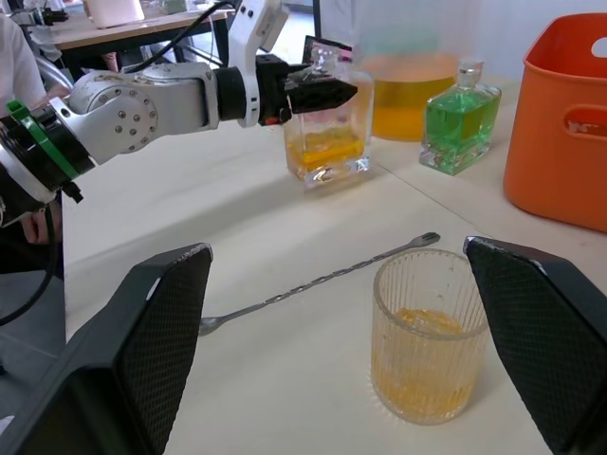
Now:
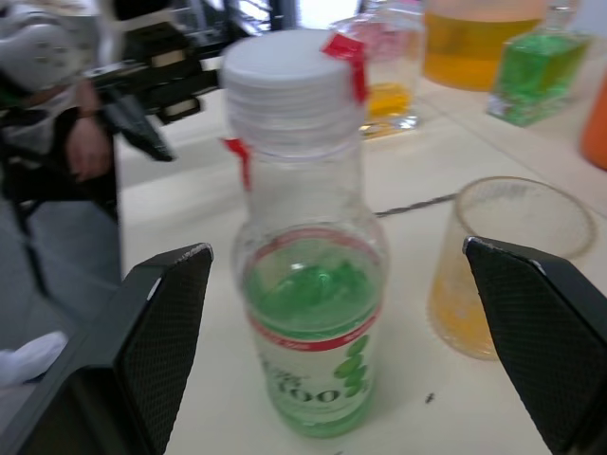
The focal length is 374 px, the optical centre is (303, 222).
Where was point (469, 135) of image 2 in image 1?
[406, 186]
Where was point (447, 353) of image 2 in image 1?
[392, 422]
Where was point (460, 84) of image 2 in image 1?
[395, 137]
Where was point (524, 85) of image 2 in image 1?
[448, 138]
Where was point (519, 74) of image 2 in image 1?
[443, 128]
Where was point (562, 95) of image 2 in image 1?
[486, 141]
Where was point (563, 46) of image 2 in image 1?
[477, 102]
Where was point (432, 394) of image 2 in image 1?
out of view
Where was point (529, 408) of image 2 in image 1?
on the gripper
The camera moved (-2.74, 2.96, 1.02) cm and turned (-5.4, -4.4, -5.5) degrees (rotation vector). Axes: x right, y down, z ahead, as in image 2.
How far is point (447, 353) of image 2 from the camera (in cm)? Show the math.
Match in image 1: (392, 422)
Lens distortion: small
Corrected for the turn = (392, 422) rotated by (5.4, 4.4, 5.5) degrees = (401, 391)
Parallax in x = 401 - 447 = -46 px
Pixels from centre = 401 - 303 = 98 px
Depth = (focal length * move right - pixels from centre * move ahead) / parallax = (374 * (-2.74) - 98 * 1.02) / (-46) = (-1024.76 - 99.96) / (-46) = -1124.72 / (-46) = 24.5 cm
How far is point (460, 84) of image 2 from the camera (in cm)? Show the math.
Match in image 1: (395, 137)
Lens distortion: small
Corrected for the turn = (395, 137) rotated by (5.4, 4.4, 5.5) degrees = (439, 108)
Parallax in y = 108 - 84 = 24 px
Pixels from centre = 108 - 222 = -114 px
Depth = (focal length * move down - pixels from centre * move ahead) / parallax = (374 * 2.96 - (-114) * 1.02) / 24 = (1107.04 - (-116.28)) / 24 = 1223.32 / 24 = 51.0 cm
